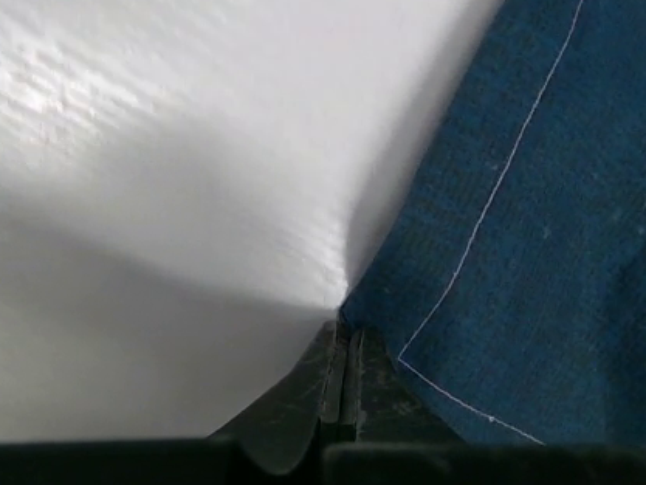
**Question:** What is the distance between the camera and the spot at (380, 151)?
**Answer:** 5.8 in

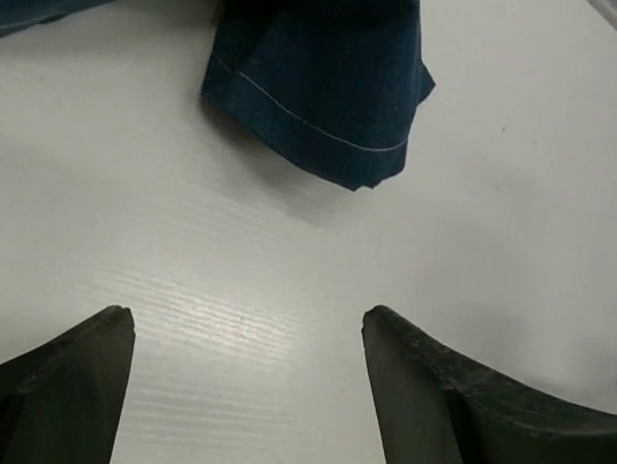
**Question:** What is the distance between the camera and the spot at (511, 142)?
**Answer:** 17.2 in

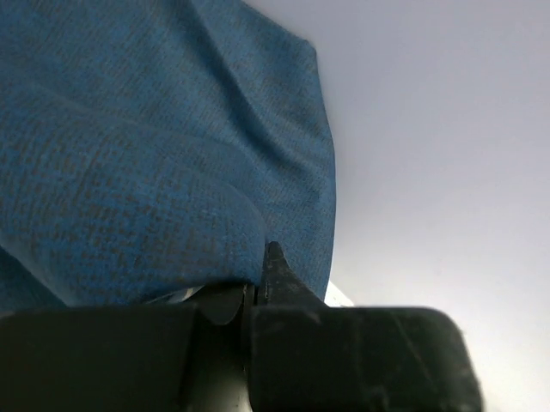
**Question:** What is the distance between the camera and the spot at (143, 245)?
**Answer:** 4.0 in

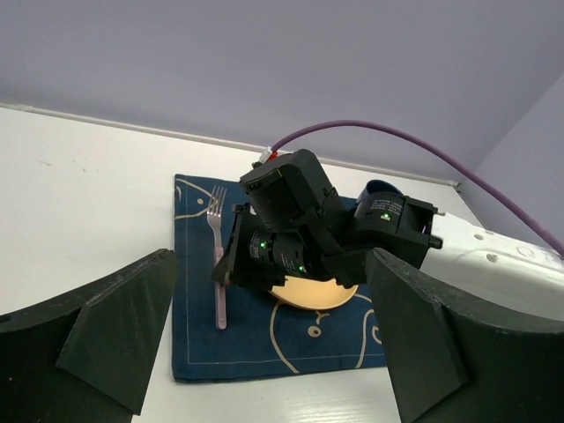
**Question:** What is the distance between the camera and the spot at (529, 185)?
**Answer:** 33.7 in

